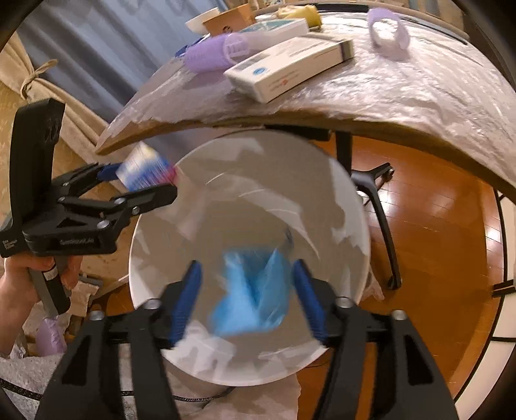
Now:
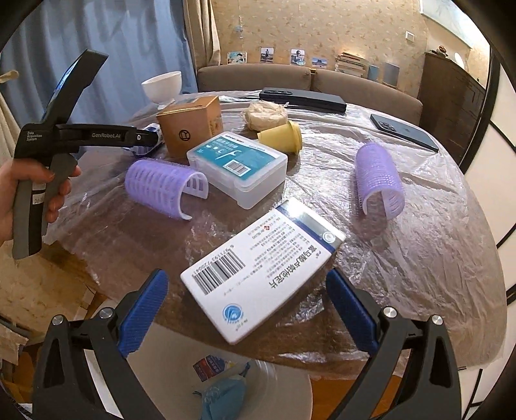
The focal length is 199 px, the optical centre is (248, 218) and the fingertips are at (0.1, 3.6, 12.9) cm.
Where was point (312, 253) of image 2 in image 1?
[322, 44]
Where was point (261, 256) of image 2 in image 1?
[283, 49]
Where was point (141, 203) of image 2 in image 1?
[199, 70]
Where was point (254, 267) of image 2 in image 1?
[278, 53]
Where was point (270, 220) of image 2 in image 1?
[291, 40]
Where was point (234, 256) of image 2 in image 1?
[264, 54]
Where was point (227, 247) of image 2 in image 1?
[259, 53]
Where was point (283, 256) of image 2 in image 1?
[300, 46]
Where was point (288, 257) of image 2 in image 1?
[303, 46]
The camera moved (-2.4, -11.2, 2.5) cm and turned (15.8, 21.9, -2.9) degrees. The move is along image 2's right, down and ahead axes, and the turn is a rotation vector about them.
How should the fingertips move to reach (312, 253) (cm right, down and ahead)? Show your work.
In image 1: (322, 44)
Lens distortion: too large to triangulate
Depth by eye ≈ 11.3 cm
Right of the camera ≈ 3.8 cm
Down from the camera ≈ 2.1 cm
From the fingertips = (right, down, depth) - fingertips = (3.8, 2.1, 11.3) - (0.1, 3.6, 12.9) = (3.7, -1.5, -1.6) cm
Between the fingers? no
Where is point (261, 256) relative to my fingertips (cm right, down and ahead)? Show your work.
In image 1: (283, 49)
Lens distortion: too large to triangulate
Depth by eye ≈ 11.4 cm
Right of the camera = (x - centre x) · depth / focal length = (261 - 248) · 11.4 / 199 = 0.7 cm
Down from the camera = (y - centre y) · depth / focal length = (256 - 218) · 11.4 / 199 = 2.2 cm
From the fingertips = (right, down, depth) - fingertips = (0.7, 2.2, 11.4) - (0.1, 3.6, 12.9) = (0.6, -1.4, -1.5) cm
Between the fingers? maybe
